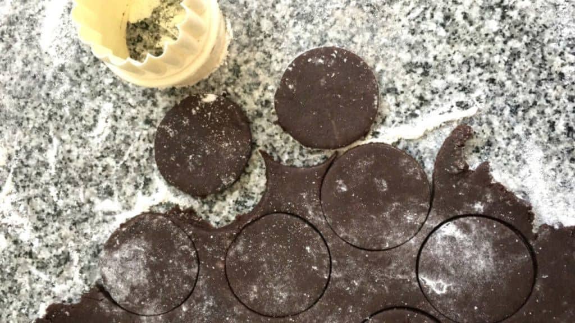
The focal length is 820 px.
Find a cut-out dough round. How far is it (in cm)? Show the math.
Position in the image: (375, 197)
Endpoints: (321, 189), (428, 203)
Span in pixels = sqrt((428 - 321)^2 + (203 - 189)^2) = 108 px
True span ≈ 5.8 cm
Depth = focal length * true span / span in pixels = 820 * 5.8 / 108 = 44.0 cm
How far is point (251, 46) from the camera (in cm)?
45.7
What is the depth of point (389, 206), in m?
0.44
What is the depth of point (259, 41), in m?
0.46
